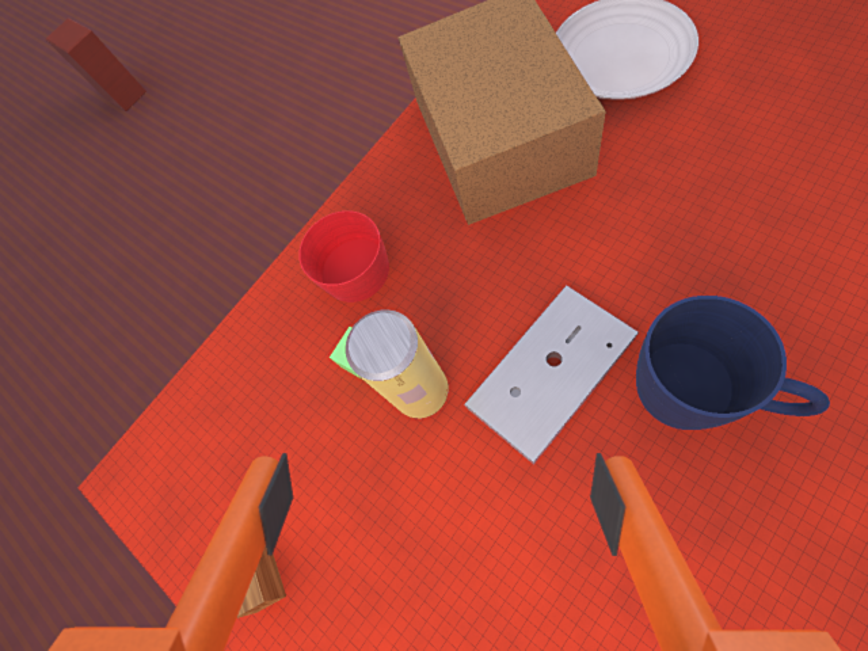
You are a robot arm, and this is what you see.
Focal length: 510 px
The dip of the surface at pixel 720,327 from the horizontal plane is 86°.
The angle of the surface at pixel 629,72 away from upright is 90°.
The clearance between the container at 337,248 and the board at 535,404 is 0.15 metres.
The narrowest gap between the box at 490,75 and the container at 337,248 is 0.09 metres.
